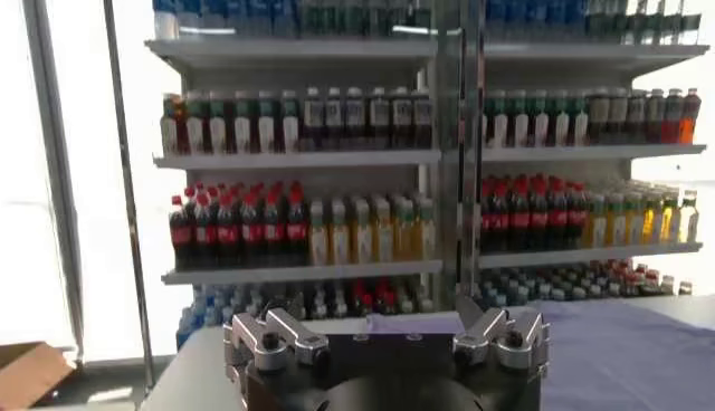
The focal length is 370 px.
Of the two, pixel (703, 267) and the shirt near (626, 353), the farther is pixel (703, 267).
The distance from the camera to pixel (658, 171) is 132.2cm.
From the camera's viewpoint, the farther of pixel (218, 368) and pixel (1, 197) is pixel (1, 197).
